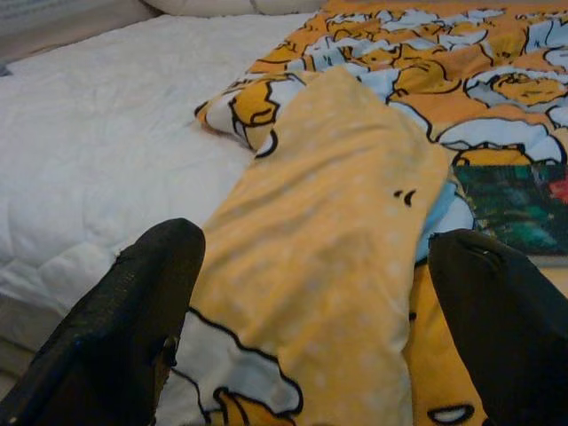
### The spot at pixel [382, 311] and the spot at pixel [213, 237]: distance? In millimetres, please. Just the number.
182

### Give an estimate of the distance between the spot at pixel [410, 327] and the spot at pixel [283, 27]. In millimetres, please. Just the number.
1069

### How far is the spot at pixel [325, 132] from me, looking through this camera? In millimetres, please. Just the number.
400

### the depth at the spot at pixel [353, 143]? In millimetres, please. Just the number.
385

### Along the viewing direction, how far away is the spot at pixel [382, 311]? In millimetres, please. Just the number.
263

### Q: distance between the spot at pixel [353, 143] and the spot at pixel [325, 132]? In millimetres, please. Just the number.
35

